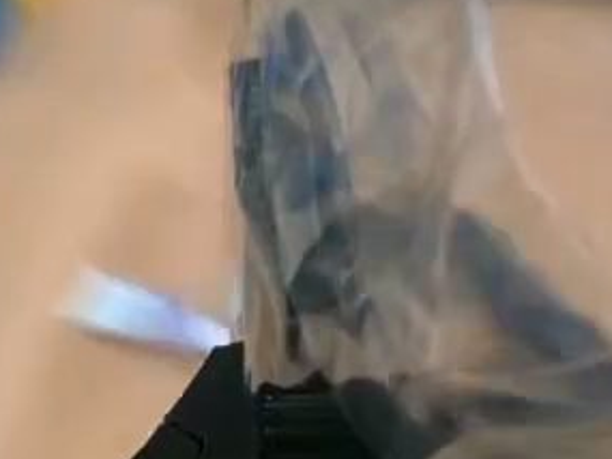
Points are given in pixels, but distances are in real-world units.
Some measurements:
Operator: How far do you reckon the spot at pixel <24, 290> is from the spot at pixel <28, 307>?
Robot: 14 millimeters.
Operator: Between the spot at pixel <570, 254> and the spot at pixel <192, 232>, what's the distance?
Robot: 226 millimeters.
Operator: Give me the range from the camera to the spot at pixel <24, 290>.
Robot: 405 millimeters.
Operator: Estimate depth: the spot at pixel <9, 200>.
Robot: 453 millimeters.
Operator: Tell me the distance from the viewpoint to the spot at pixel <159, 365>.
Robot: 374 millimeters.
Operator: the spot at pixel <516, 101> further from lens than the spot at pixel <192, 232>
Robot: Yes.
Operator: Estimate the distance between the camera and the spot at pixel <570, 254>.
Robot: 425 millimeters.
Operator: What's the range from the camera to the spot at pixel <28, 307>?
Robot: 397 millimeters.
